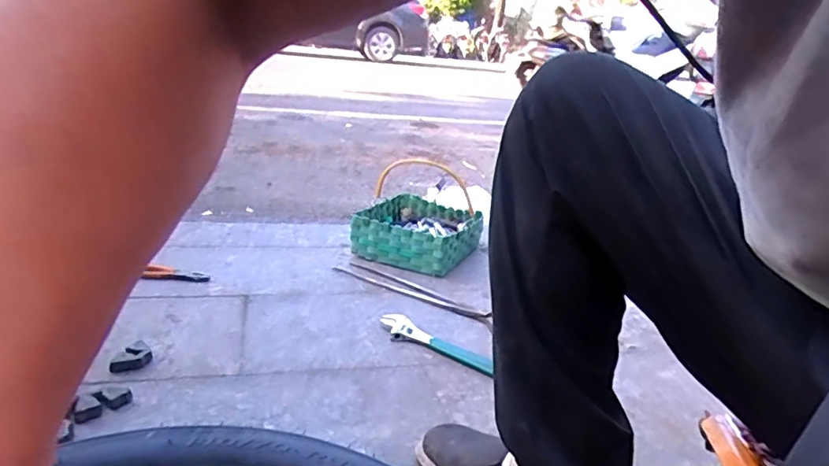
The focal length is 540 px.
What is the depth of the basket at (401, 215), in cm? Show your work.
Endpoints: (351, 217), (483, 217)
Real span ~ 35.9 cm
Span in the image = 483 - 351 = 132 px
Distance from the camera = focal length * real span / span in the image = 540 * 35.9 / 132 = 146.9 cm
